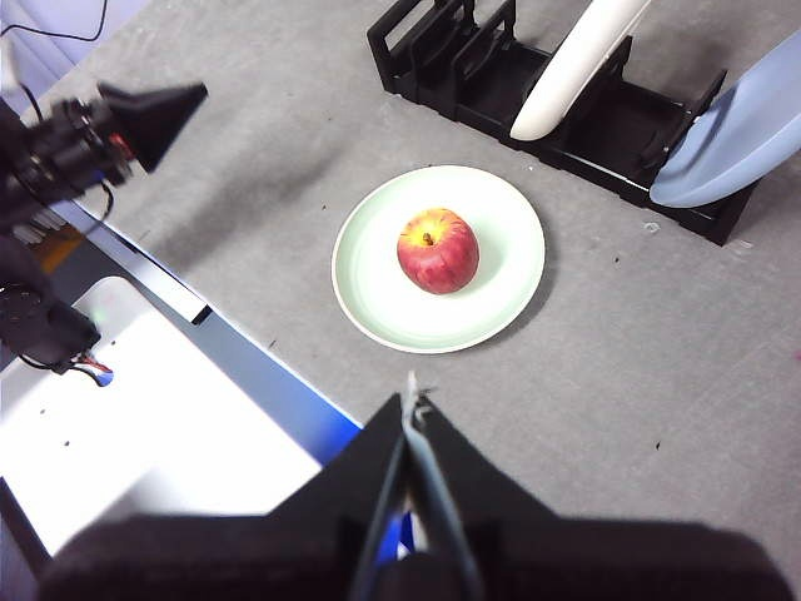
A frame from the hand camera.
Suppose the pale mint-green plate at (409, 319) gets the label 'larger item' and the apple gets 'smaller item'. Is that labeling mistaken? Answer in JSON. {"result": "no"}
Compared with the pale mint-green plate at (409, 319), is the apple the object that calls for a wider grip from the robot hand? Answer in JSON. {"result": "no"}
